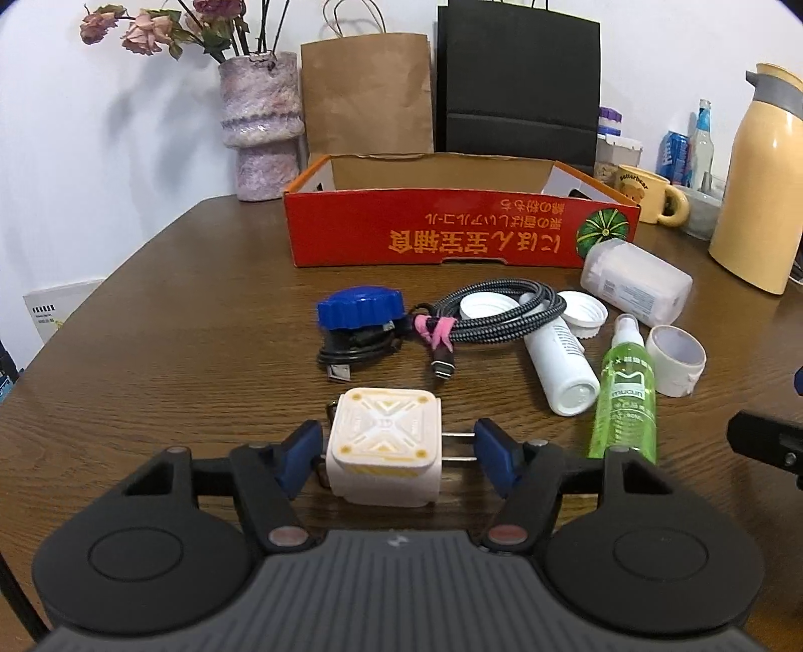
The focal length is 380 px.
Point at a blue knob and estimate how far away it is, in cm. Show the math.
Location: (352, 309)
Edge pixels: (318, 314), (402, 299)
Size in the image = sqrt((402 - 318)**2 + (314 - 299)**2) = 85 px
Real size ~ 5.2 cm
Distance from the camera = focal length * real size / size in the image = 380 * 5.2 / 85 = 23.2 cm
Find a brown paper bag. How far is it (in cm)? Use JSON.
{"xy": [366, 87], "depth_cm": 49.5}
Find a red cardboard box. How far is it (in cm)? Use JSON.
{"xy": [422, 207], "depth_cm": 29.5}
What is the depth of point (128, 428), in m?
0.17
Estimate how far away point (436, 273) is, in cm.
31.8
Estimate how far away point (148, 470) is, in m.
0.08
